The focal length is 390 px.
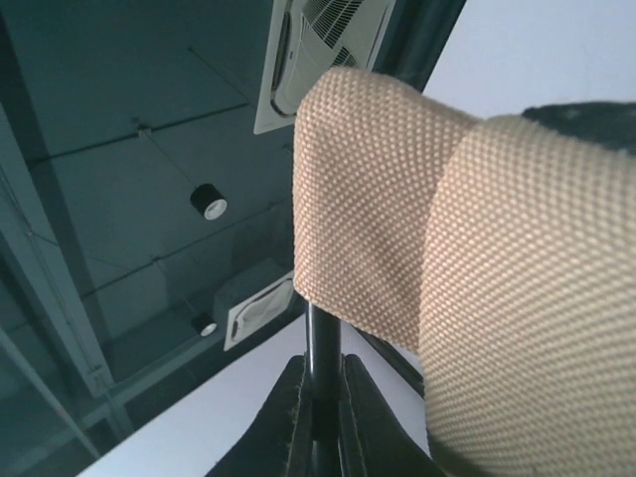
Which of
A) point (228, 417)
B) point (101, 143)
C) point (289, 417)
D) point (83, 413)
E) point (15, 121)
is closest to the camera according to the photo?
point (289, 417)

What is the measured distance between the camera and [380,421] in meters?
0.061

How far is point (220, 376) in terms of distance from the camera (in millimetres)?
860

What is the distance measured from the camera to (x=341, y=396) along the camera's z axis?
81mm

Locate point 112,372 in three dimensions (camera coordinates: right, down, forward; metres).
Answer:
(-1.779, 1.171, 3.409)

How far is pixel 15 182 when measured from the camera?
6.407 feet

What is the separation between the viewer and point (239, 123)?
3038mm

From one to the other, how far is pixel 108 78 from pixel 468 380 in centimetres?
266.5

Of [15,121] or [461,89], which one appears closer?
[461,89]

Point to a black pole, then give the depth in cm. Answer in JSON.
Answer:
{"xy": [320, 339], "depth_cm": 8.4}

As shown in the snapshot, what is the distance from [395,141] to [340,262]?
0.028 metres

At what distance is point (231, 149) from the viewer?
3.131 m

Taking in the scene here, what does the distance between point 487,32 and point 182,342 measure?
139.18 inches

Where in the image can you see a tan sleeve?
(368, 199)

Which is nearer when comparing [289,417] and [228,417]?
[289,417]

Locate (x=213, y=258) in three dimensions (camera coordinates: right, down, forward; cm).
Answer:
(-97.9, 18.5, 378.0)

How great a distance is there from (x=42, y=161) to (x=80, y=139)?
25.4cm

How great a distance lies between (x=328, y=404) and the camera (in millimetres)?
83

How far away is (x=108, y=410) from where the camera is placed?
11.701 feet
